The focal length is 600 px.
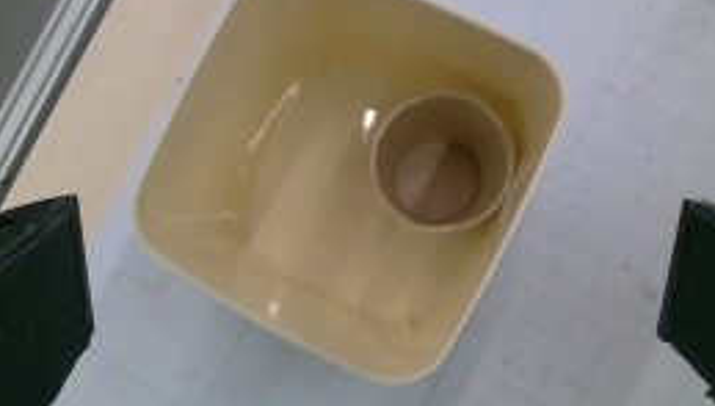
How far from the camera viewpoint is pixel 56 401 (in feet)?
1.339

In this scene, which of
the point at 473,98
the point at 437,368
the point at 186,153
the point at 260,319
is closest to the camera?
the point at 260,319

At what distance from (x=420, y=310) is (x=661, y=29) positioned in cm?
23.6

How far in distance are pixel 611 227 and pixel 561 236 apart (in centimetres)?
3.0

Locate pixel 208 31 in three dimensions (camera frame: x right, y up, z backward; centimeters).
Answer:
(-10.9, 12.5, -42.8)

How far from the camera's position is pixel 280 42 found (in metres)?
0.338

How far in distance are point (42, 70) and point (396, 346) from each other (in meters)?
1.081

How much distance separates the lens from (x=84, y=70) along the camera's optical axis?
45.1cm

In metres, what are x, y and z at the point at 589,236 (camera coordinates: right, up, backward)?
(0.144, -0.020, -0.385)

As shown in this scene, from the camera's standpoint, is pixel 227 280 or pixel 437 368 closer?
pixel 227 280

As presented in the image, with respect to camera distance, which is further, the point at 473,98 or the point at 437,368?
the point at 437,368

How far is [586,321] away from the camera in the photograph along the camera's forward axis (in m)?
0.381

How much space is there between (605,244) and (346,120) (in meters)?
0.182

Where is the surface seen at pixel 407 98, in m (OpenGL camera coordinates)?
(0.032, 0.070, -0.399)

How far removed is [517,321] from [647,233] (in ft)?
0.315

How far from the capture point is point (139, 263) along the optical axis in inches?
16.25

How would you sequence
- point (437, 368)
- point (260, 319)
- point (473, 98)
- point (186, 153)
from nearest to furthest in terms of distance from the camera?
point (260, 319) < point (186, 153) < point (473, 98) < point (437, 368)

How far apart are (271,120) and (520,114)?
165 millimetres

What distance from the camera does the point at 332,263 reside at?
1.303 feet

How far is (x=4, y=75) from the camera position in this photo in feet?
3.756

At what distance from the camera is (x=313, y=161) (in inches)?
15.90

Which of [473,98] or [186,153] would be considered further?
[473,98]

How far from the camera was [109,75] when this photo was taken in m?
0.446
